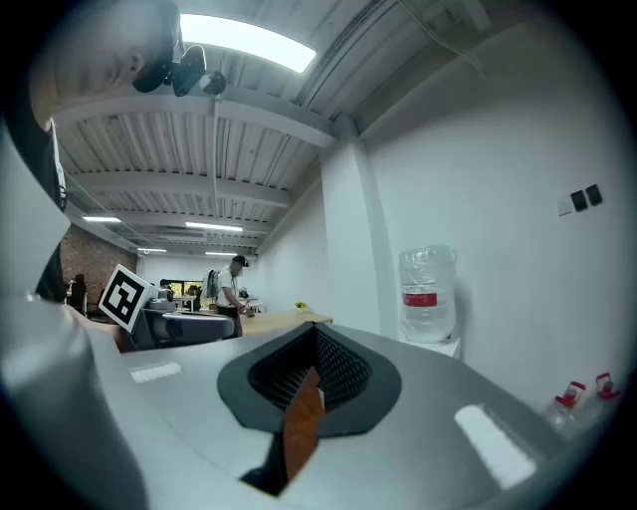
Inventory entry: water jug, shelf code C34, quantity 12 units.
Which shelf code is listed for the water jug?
The water jug is listed under shelf code C34.
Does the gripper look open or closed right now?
It's hard to tell for sure, but the dark ridged jaws look at least partly open.
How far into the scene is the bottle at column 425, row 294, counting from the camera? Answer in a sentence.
Along the camera's viewing axis, the bottle at column 425, row 294 is 54 centimetres out.
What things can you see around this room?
There are people, a black-and-white square marker, a big water jug in plastic wrap, containers with red handles, tables, and ceiling lights.
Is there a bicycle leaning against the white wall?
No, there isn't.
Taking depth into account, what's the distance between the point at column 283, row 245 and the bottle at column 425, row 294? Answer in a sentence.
The actual distance between the point at column 283, row 245 and the bottle at column 425, row 294 is close to 284 centimetres.
